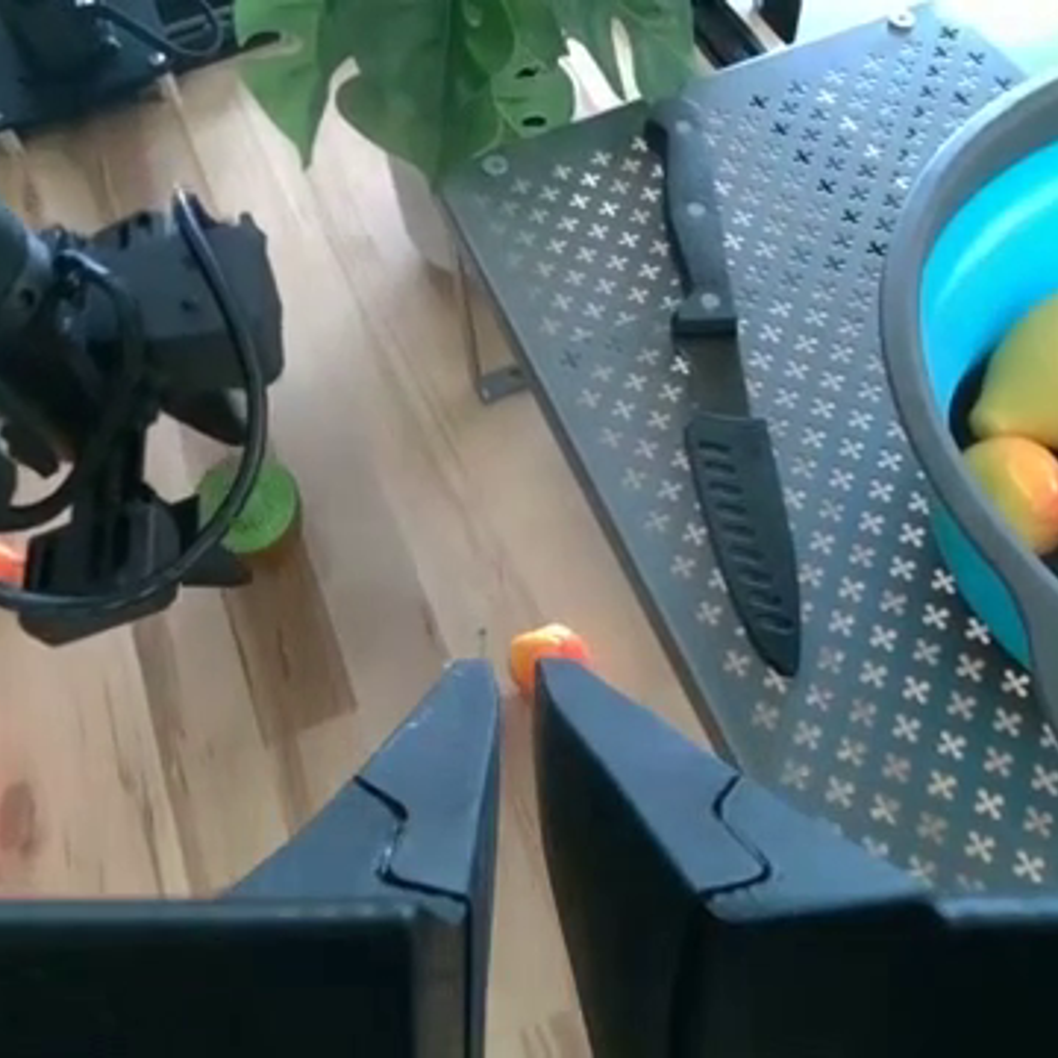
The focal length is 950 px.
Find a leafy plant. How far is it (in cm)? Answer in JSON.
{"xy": [459, 86], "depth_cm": 32.7}
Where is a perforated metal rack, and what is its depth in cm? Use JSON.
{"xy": [903, 745], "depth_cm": 24.2}
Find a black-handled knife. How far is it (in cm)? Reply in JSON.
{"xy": [727, 436], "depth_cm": 28.5}
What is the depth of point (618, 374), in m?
0.31
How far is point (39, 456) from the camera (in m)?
0.33
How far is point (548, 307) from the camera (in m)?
0.32
